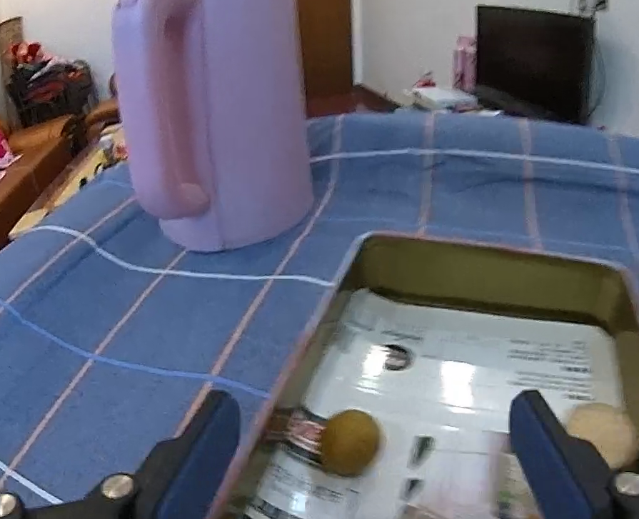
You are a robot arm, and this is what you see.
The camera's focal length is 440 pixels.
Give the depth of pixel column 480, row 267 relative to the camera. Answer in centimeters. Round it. 23 cm.
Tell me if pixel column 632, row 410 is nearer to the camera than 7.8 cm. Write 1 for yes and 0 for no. 0
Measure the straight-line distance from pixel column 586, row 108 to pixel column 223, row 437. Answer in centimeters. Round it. 171 cm.
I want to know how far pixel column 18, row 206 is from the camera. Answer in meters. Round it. 1.91 m.
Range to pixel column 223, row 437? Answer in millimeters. 96 mm.
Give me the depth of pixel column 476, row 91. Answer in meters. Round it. 1.97 m.
